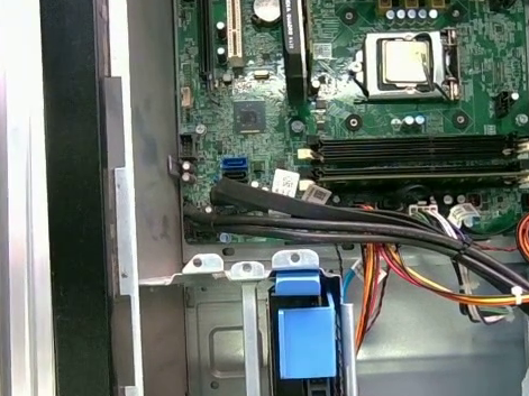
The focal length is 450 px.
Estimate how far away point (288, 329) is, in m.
0.165
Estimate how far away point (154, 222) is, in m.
0.251
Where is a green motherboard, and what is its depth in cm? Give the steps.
Location: (216, 106)
Edge pixels: (177, 100), (528, 93)
Size in the image = √((528 − 177)² + (100 − 93)²) = 351 px
Physical size ≈ 24.6 cm
Distance from the camera = focal length × physical size ÷ size in the image = 450 × 24.6 ÷ 351 = 31.5 cm
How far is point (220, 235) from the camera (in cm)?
29.6
